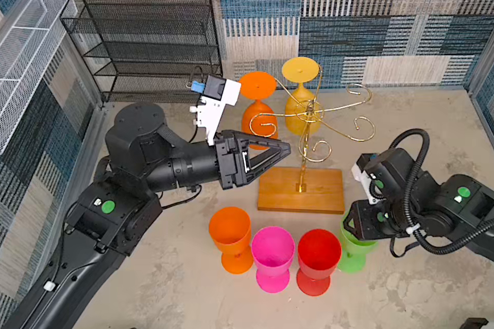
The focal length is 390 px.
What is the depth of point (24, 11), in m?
0.865
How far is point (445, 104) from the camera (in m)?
1.208
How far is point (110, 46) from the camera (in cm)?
110.9
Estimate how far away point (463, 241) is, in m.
0.470
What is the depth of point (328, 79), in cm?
125.4
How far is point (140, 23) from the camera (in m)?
1.067
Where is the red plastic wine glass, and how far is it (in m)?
(319, 250), 0.780 m
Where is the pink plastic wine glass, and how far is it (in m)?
(273, 247), 0.816 m
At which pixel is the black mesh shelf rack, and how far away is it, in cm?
(120, 30), 107.7 cm
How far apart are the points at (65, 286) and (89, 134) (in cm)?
86.5
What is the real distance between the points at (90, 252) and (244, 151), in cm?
20.9
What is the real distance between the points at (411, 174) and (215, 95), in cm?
29.6
